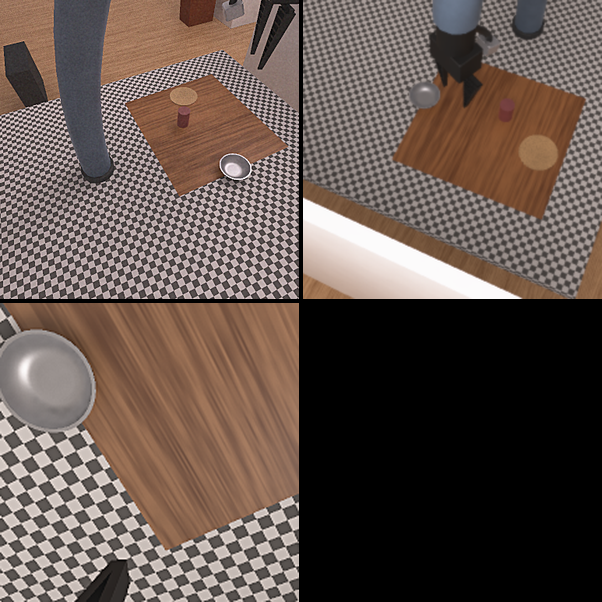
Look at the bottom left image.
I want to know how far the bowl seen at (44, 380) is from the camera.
350 mm
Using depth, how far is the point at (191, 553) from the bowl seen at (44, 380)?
209 mm
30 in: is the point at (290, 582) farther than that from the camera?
No
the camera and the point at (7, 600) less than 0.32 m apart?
No
